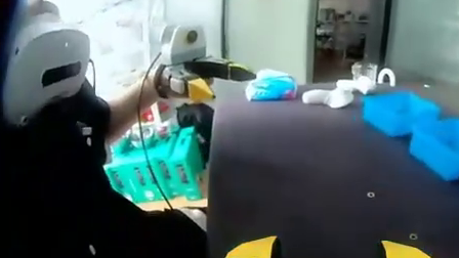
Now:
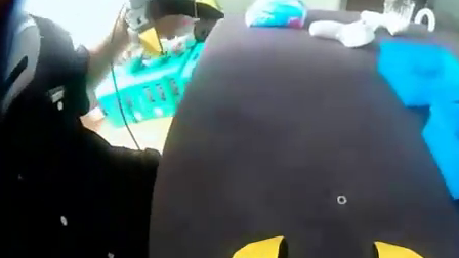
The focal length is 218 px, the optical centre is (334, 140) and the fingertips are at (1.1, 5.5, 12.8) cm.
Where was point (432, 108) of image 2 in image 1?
[413, 130]
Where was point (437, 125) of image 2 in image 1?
[420, 137]
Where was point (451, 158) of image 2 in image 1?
[437, 154]
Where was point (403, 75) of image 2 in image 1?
[384, 115]
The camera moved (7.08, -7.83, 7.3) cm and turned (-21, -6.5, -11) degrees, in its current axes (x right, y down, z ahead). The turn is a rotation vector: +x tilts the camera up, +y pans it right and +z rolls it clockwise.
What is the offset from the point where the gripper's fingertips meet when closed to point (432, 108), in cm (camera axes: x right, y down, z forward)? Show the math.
Same point in image 1: (413, 130)
Lens distortion: too large to triangulate
Depth by eye ≈ 25.3 cm
Right of the camera ≈ 12.4 cm
Down from the camera ≈ -4.1 cm
Offset = (right, down, depth) - fingertips = (12.4, -4.1, 25.3) - (1.1, 5.5, 12.8) = (11.3, -9.6, 12.5) cm
Would closing now pinch that exact spot? no
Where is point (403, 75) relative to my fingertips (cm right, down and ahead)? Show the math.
Same point in image 1: (384, 115)
Lens distortion: too large to triangulate
Depth by eye ≈ 30.6 cm
Right of the camera ≈ 10.3 cm
Down from the camera ≈ -9.8 cm
Offset = (right, down, depth) - fingertips = (10.3, -9.8, 30.6) - (1.1, 5.5, 12.8) = (9.2, -15.3, 17.8) cm
Would closing now pinch that exact spot? no
